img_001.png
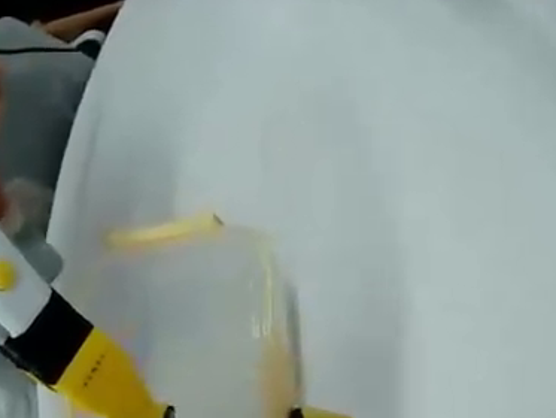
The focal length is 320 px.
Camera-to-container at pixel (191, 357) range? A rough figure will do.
18 centimeters.
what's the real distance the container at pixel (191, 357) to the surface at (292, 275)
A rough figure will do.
9 centimeters.
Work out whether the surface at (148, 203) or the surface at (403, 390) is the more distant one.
The surface at (148, 203).
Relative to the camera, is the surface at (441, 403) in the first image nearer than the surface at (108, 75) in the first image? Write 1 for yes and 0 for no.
1
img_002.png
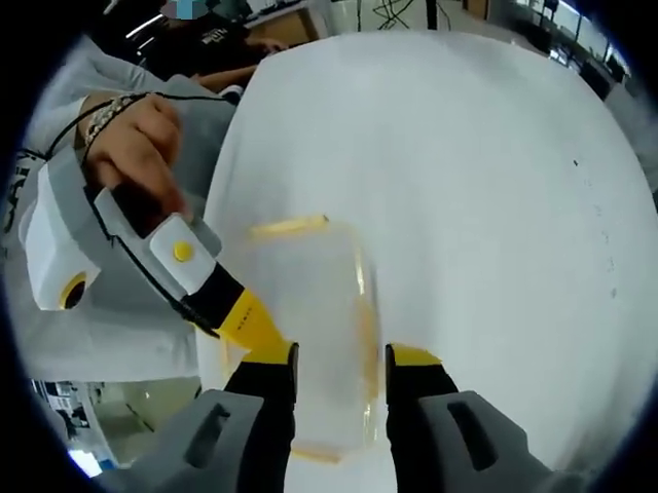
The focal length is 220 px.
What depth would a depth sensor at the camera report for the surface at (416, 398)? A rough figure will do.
6 centimeters.
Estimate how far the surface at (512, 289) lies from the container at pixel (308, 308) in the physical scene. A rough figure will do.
20 centimeters.
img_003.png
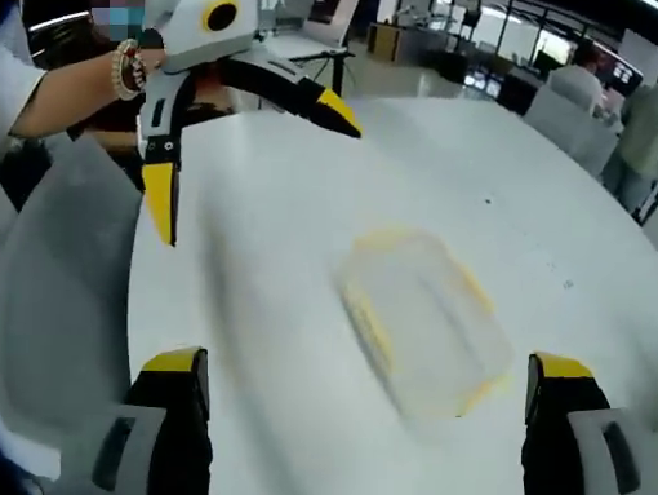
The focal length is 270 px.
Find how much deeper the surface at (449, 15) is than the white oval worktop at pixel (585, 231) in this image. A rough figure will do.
307 centimeters.
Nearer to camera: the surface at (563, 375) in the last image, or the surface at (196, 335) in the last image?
The surface at (563, 375) in the last image.
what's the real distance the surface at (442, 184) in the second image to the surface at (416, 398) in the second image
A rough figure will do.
20 centimeters.
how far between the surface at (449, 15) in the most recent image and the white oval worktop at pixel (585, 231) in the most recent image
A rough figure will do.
563 centimeters.
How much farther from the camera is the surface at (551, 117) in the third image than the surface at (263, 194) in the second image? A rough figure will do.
62 centimeters.
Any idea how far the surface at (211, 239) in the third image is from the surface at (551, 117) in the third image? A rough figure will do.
146 centimeters.
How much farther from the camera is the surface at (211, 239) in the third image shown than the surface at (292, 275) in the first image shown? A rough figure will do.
16 centimeters.
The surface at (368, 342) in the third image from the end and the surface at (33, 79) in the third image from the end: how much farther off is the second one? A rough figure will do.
12 centimeters.
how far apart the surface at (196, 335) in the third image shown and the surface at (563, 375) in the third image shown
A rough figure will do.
31 centimeters.
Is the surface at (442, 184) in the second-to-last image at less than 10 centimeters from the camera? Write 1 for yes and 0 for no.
0
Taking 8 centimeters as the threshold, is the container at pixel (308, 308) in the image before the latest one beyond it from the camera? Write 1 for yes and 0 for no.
1
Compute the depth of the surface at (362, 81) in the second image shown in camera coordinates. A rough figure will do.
28 centimeters.
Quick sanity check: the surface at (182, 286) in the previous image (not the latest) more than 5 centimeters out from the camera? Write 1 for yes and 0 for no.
1
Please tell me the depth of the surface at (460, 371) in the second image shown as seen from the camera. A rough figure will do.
16 centimeters.
